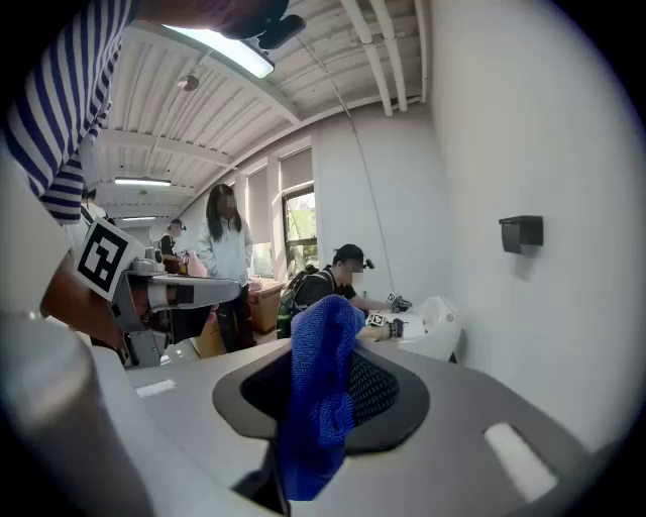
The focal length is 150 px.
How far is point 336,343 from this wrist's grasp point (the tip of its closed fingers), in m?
0.024

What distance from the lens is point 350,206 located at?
176.6 centimetres

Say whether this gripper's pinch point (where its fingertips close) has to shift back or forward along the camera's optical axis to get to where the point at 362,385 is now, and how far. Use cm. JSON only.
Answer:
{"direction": "back", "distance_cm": 3.6}

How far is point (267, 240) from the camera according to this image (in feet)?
8.790

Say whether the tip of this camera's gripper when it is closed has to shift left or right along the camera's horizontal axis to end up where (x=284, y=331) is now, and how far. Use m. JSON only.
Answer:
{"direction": "left", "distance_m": 0.339}

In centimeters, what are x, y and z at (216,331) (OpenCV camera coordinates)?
(-103.1, 69.1, 122.6)

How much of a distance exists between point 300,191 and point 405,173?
1608 mm

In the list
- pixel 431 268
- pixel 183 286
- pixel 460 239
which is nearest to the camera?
pixel 183 286

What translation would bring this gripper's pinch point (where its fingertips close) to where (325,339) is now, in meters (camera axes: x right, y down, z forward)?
(0.009, -0.004, -0.018)

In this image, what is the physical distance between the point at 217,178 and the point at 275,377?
4008 mm

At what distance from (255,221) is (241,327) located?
2135 mm

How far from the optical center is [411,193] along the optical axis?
141.7cm

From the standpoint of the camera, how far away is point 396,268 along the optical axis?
159.1cm

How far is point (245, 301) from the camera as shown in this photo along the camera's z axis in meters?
1.250

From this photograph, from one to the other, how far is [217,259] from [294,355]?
1263 mm

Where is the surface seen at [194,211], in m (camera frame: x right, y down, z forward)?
(-3.681, -1.401, 3.501)

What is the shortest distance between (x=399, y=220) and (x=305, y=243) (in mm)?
1476

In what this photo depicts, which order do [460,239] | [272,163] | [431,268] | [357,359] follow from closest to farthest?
1. [357,359]
2. [460,239]
3. [431,268]
4. [272,163]

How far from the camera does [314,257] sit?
8.301 ft

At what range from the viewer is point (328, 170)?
1.830m

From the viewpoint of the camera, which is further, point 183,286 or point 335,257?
point 335,257

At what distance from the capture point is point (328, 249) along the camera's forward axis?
6.452 ft

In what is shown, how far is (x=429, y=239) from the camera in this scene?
4.520 ft

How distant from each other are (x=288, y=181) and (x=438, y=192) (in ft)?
7.128

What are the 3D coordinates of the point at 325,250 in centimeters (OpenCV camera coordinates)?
(3.3, -12.4, 198.9)
